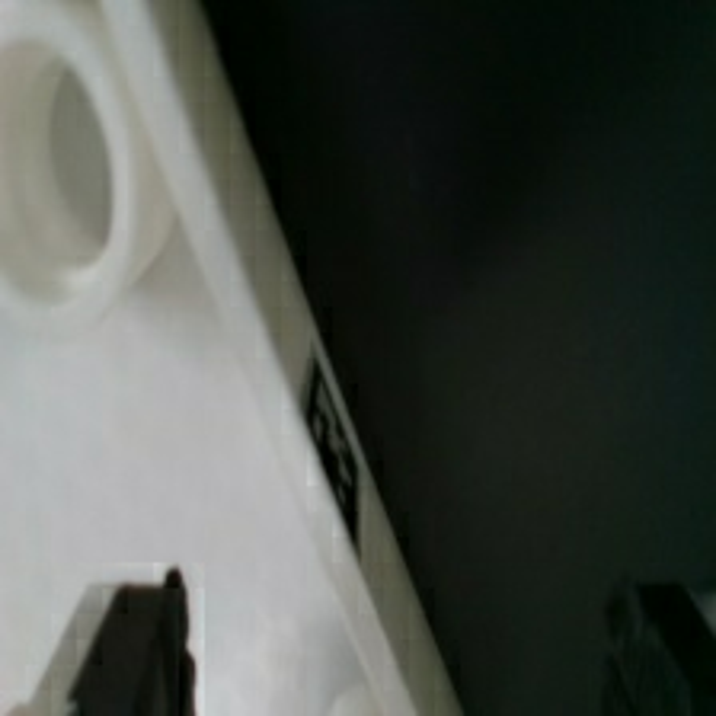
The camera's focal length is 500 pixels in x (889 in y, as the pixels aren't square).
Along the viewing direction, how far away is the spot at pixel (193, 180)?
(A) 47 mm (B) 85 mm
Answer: B
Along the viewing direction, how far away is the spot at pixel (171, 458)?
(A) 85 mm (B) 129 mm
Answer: B
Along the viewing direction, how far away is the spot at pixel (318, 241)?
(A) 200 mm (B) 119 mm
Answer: B
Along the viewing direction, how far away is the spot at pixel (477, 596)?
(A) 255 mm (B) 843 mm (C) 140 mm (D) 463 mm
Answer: C
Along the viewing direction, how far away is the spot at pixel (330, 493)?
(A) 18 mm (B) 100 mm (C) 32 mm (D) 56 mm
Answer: B
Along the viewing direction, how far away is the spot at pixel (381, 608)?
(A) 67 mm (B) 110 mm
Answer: B
